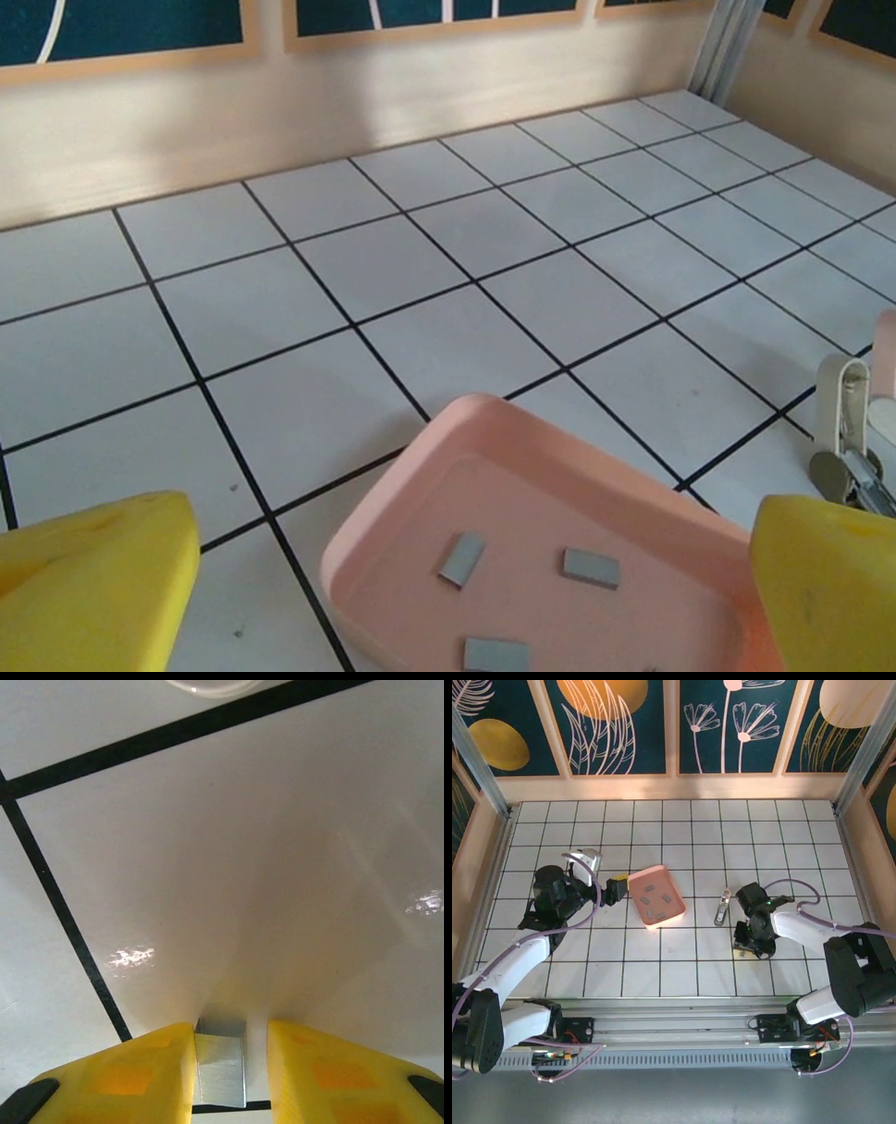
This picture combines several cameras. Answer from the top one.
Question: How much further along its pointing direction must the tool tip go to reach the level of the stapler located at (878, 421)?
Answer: 0.252 m

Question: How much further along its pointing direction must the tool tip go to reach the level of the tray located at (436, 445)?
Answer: 0.181 m

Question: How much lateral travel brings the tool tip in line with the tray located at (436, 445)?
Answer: left: 0.017 m

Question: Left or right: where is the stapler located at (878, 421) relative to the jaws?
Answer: right

